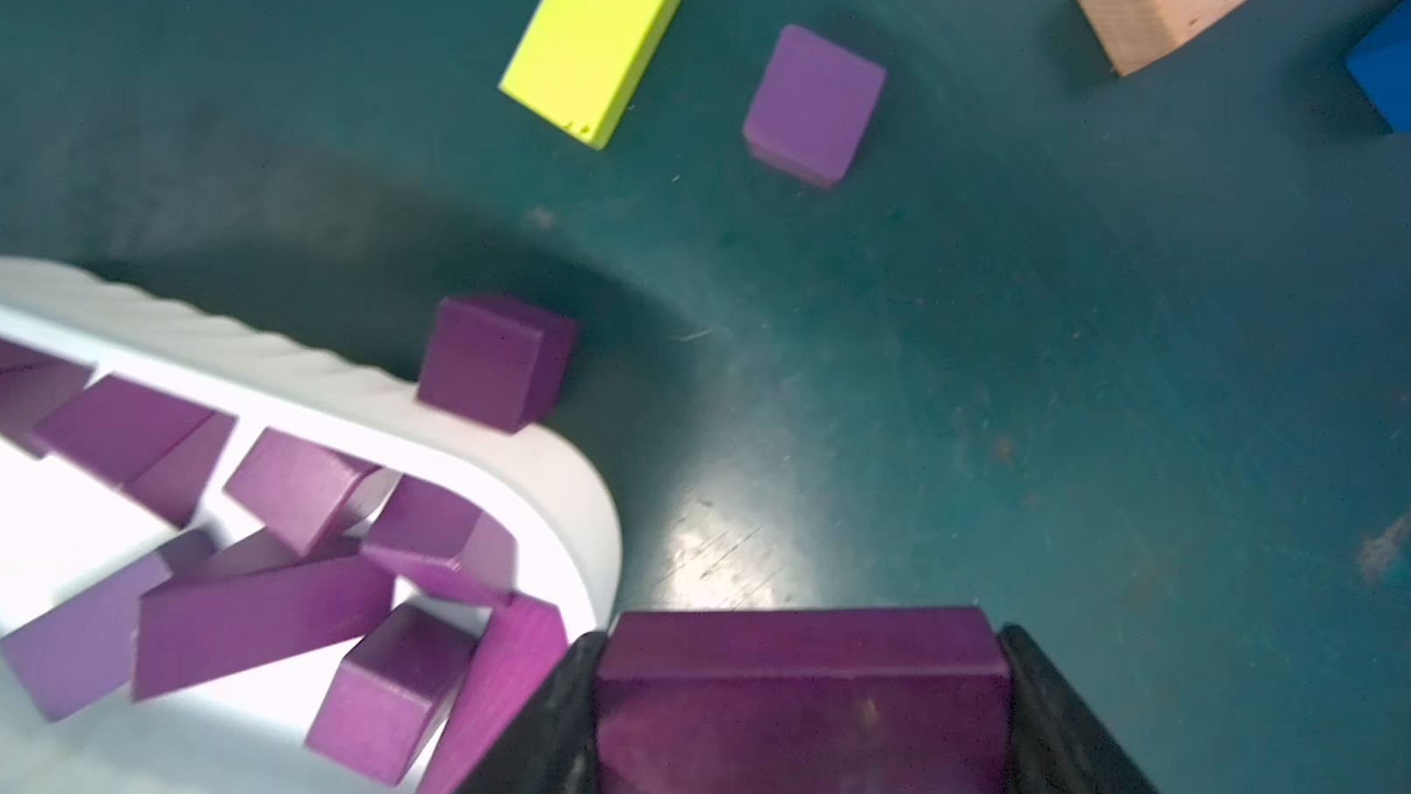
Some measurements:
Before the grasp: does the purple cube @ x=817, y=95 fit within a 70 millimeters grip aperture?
yes

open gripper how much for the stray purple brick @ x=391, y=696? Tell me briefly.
Close to 31 millimeters.

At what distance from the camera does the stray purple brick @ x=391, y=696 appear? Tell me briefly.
Maybe 167 millimeters.

